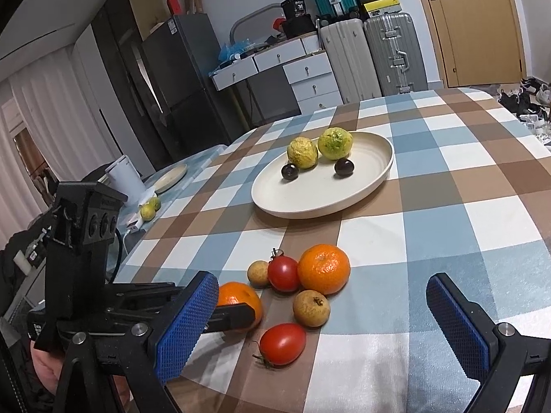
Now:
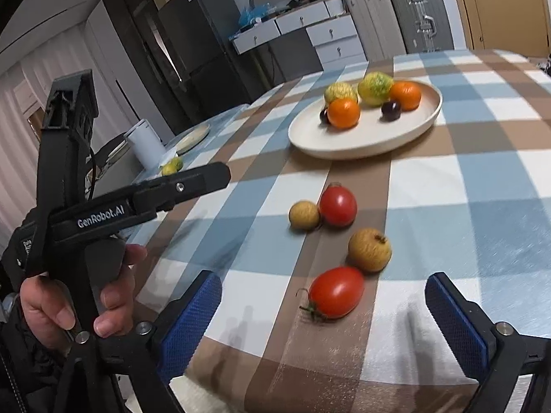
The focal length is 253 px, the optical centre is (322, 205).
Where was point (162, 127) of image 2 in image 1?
[142, 161]
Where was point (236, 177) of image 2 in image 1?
[206, 229]
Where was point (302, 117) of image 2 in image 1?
[265, 173]
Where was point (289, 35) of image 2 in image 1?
[266, 72]
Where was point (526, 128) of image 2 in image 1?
[478, 176]
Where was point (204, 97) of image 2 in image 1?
[184, 132]
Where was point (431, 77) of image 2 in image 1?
[392, 125]
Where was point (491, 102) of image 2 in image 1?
[447, 150]
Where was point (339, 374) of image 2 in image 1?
[286, 410]
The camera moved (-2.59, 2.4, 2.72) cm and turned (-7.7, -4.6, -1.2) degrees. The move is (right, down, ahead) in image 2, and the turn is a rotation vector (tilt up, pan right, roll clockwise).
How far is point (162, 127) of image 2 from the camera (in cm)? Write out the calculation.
In image 1: (142, 161)
Lens distortion: too large to triangulate
Depth by eye: about 266.3 cm
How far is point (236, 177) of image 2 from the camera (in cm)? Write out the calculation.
In image 1: (206, 229)
Lens distortion: too large to triangulate
Depth by eye: about 33.8 cm
